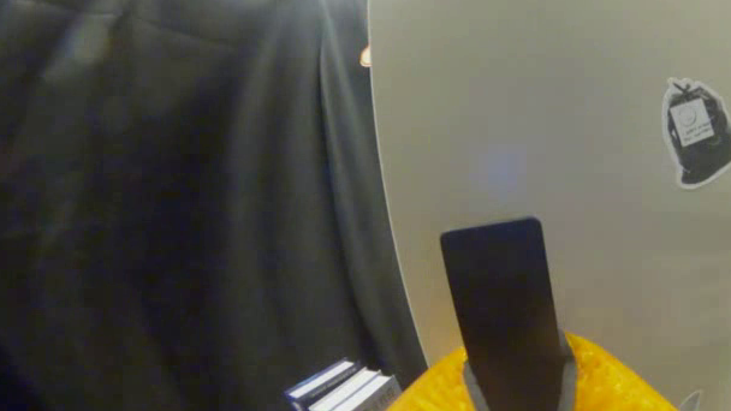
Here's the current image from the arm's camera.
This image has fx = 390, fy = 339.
Prompt: From where this photo was taken, how far away is the spot at column 217, row 153? [inches]
Response: 29.4

Prompt: Are the camera and the spot at column 351, row 144 more than 20 inches apart?
Response: yes

Prompt: What distance is the spot at column 269, row 286 from the camera at? [inches]
Response: 31.4

